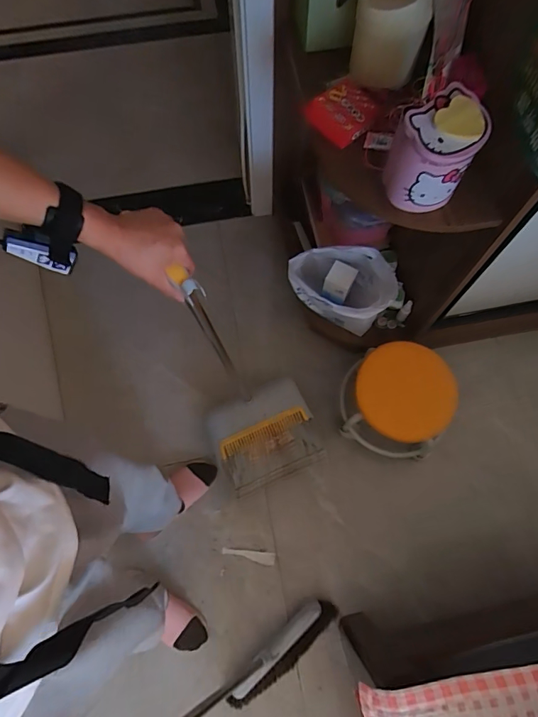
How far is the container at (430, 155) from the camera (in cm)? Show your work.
Edge pixels: (469, 89), (394, 207)
Real span ≈ 22.5 cm
Apparent span = √((469 − 394)² + (207 − 89)²) = 140 px
Focal length ≈ 440 px
Distance = focal length × real span ÷ apparent span = 440 × 22.5 ÷ 140 = 70.7 cm
